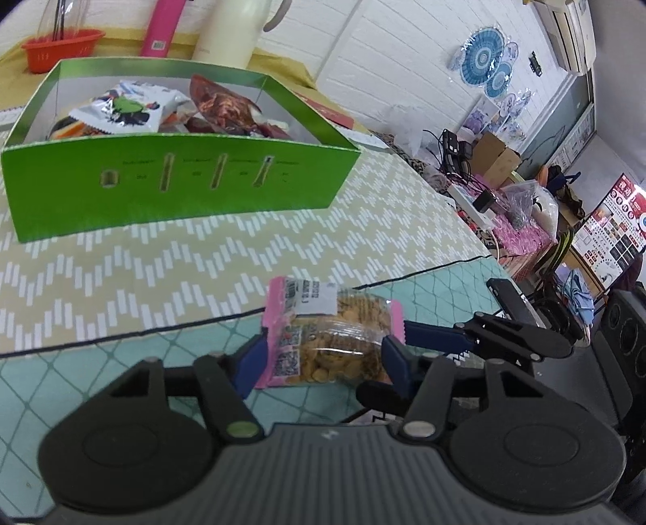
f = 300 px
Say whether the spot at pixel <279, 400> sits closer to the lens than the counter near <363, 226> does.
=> Yes.
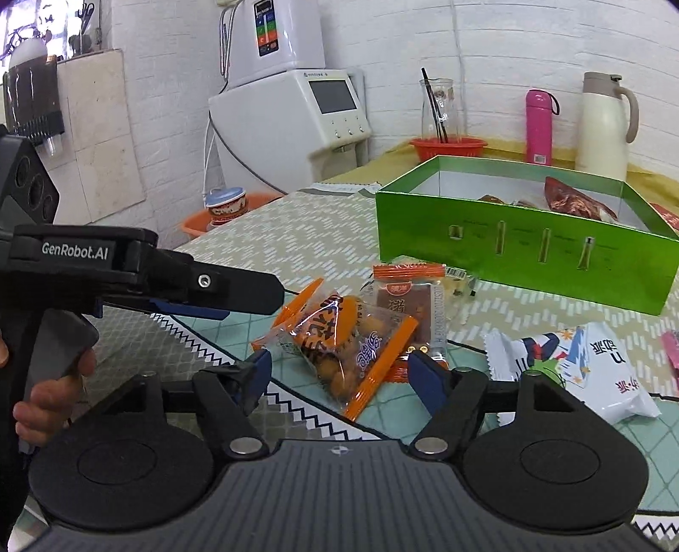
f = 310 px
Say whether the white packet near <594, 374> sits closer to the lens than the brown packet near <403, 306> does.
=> Yes.
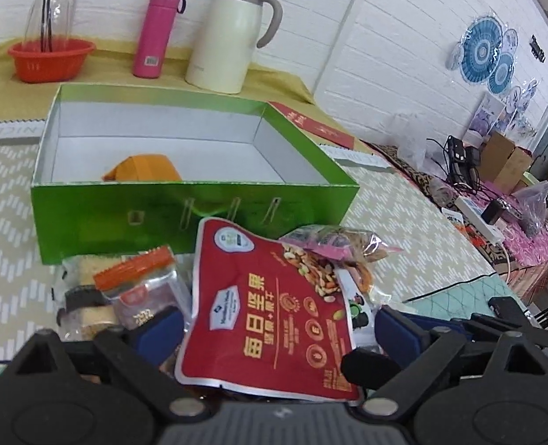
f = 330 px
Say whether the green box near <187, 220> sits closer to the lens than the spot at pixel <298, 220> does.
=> Yes.
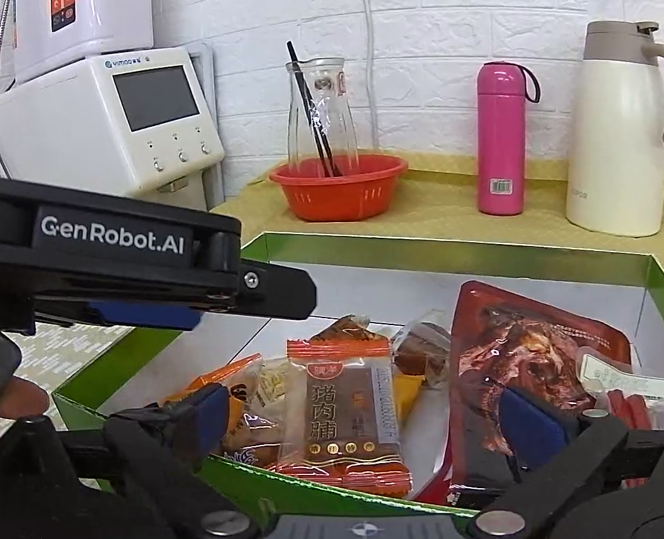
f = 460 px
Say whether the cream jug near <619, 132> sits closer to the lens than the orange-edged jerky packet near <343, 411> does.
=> No.
